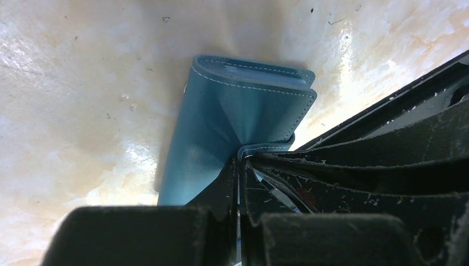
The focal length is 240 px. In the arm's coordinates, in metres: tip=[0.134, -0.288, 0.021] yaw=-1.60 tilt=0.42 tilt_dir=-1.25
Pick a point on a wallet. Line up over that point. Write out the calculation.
Wallet: pixel (248, 99)
Going straight down, the gripper lands at: (228, 145)
Error right in the picture ≈ 0.007 m
Error up in the picture ≈ 0.045 m
Picture right, in the arm's axes = (cos(yaw), sin(yaw)) = (cos(-1.60), sin(-1.60)) = (-0.029, -1.000)
Picture up, in the arm's axes = (-sin(yaw), cos(yaw)) = (1.000, -0.029)
Move = error right * picture right + error up * picture up = 0.007 * (-0.029, -1.000) + 0.045 * (1.000, -0.029) = (0.045, -0.008) m
Target = tip + move = (0.134, -0.288) + (0.045, -0.008) = (0.179, -0.296) m
Distance to move = sqrt(0.045^2 + (-0.008)^2) = 0.046 m
Lined up already (within 0.02 m)? 0.046 >= 0.02, so no
